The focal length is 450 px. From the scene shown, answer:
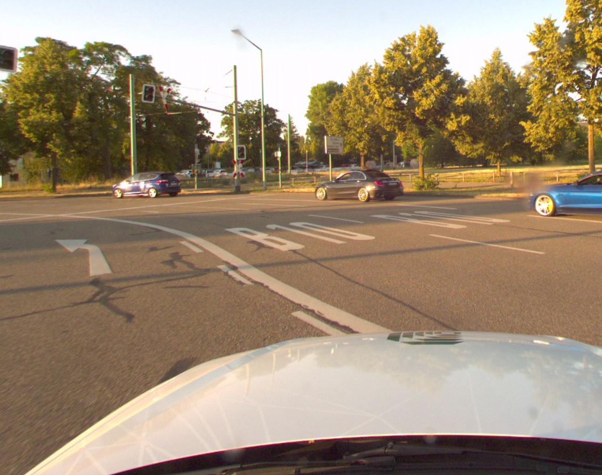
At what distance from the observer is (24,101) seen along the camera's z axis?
37420mm

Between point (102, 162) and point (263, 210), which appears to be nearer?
point (263, 210)

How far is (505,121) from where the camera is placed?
26296 mm

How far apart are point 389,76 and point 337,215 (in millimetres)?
12115

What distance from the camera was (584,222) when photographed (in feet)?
32.8

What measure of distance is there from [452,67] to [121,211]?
1775 centimetres

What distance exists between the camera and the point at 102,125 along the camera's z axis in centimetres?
4309

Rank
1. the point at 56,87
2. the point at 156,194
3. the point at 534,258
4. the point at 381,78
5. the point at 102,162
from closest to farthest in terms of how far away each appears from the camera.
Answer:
1. the point at 534,258
2. the point at 381,78
3. the point at 156,194
4. the point at 56,87
5. the point at 102,162

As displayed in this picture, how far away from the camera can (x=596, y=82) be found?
15.7 metres

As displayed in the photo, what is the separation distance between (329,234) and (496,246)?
12.6 ft

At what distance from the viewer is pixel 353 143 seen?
1492 inches

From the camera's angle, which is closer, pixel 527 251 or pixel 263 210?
pixel 527 251

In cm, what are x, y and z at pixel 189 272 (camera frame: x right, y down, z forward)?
(-150, 45, 741)

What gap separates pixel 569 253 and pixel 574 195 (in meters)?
5.13

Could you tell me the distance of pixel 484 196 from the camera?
19.0 metres

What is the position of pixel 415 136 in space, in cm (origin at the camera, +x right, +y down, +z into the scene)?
(660, -562, 2487)

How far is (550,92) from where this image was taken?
1843 cm

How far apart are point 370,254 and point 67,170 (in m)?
58.1

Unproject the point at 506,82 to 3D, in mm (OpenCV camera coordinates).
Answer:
(14412, -10625, 28556)

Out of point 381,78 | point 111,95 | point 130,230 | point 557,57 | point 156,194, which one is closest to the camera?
point 130,230

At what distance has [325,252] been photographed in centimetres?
812

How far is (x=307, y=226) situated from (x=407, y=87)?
614 inches
